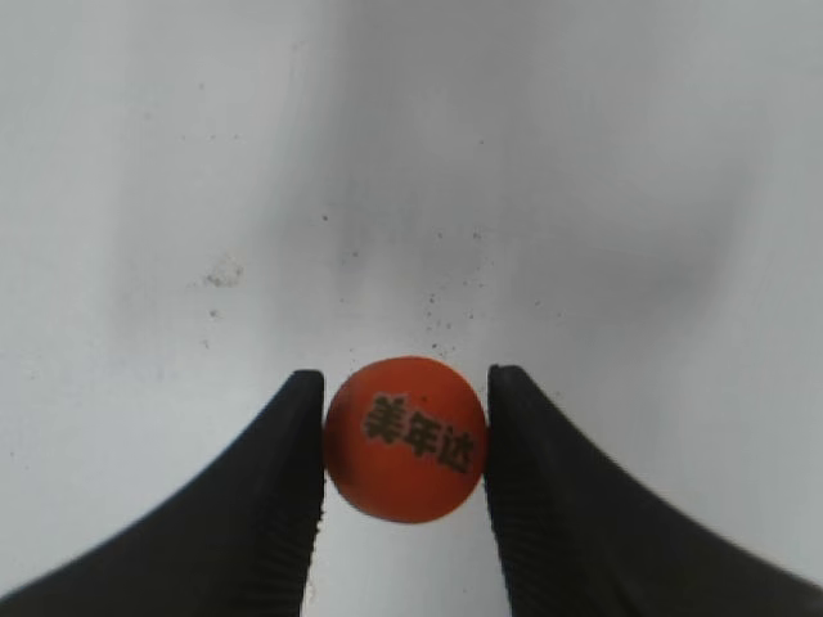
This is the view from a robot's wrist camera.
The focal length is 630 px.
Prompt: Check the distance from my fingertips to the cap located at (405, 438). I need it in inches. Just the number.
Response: 0.7

